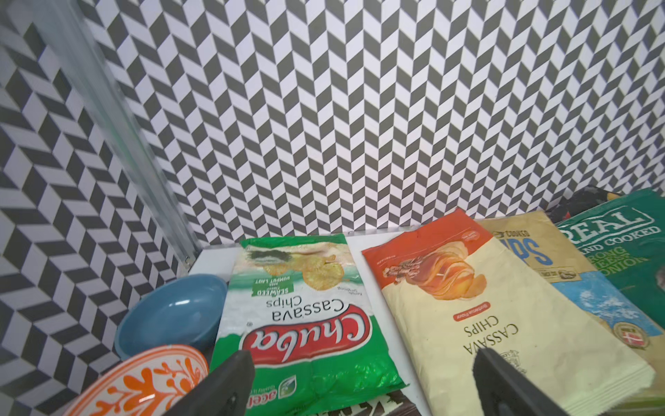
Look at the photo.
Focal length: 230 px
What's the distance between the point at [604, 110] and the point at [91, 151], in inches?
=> Roughly 31.7in in a straight line.
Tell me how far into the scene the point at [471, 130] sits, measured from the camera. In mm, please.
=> 417mm.
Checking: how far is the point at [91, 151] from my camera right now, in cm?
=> Somewhere near 29.7cm.
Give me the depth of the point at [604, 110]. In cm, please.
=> It's roughly 42.1cm from the lens.
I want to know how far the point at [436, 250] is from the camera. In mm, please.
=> Maybe 379mm.
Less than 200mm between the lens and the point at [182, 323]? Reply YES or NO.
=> NO
